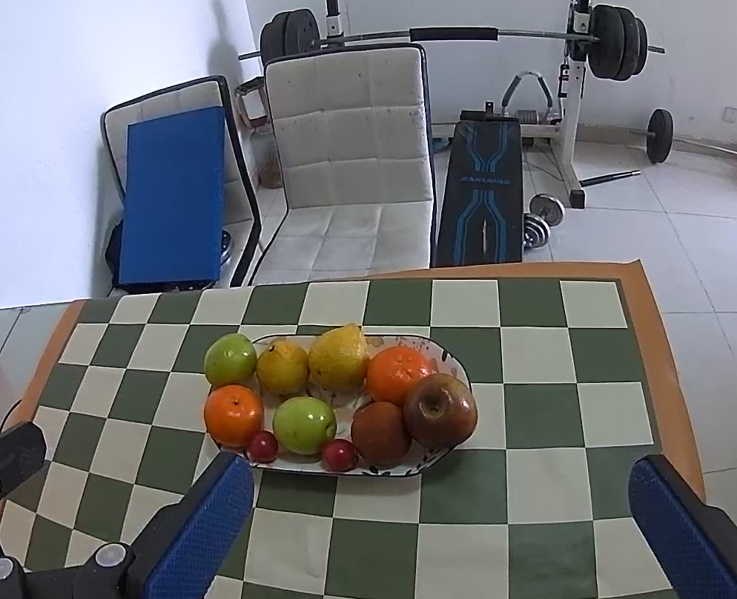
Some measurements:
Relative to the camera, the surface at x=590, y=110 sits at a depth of 1.973 m.
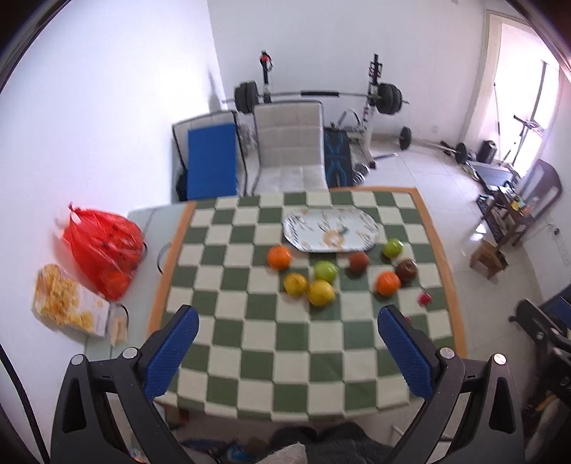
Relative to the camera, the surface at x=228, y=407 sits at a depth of 0.369 m.
